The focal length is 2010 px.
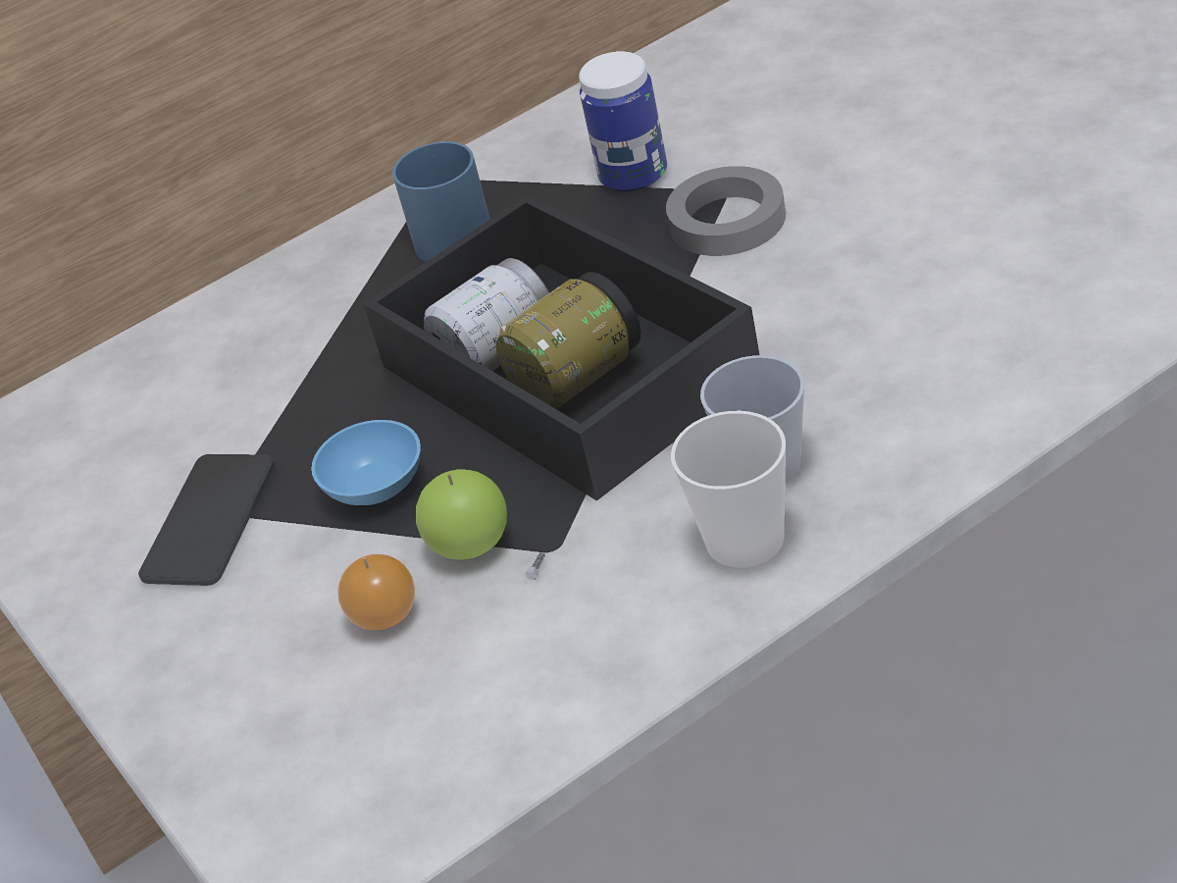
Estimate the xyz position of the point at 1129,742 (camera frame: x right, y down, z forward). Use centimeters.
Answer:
(65.7, 36.5, 243.7)

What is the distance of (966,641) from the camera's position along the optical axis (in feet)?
8.546

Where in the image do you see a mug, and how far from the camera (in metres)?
[439, 195], 1.918 metres

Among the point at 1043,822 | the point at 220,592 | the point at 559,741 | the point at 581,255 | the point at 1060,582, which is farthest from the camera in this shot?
the point at 1060,582

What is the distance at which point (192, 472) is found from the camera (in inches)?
70.49

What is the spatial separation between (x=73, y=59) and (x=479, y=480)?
72.8 centimetres

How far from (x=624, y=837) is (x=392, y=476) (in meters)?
0.887

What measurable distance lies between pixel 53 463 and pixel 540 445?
0.480 m

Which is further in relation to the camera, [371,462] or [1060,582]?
[1060,582]

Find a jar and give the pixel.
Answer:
[622,121]

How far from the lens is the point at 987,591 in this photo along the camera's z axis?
2663 millimetres

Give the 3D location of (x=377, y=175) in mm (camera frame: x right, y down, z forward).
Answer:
(-245, -308, 2321)

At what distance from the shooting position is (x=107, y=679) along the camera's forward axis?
162.7 centimetres

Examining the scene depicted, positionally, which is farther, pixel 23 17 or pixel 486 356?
pixel 23 17

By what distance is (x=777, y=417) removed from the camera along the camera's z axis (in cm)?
158.7

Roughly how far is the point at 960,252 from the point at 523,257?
41.2 centimetres

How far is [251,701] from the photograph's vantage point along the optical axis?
1578mm

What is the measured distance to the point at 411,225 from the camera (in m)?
1.959

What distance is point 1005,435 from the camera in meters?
1.645
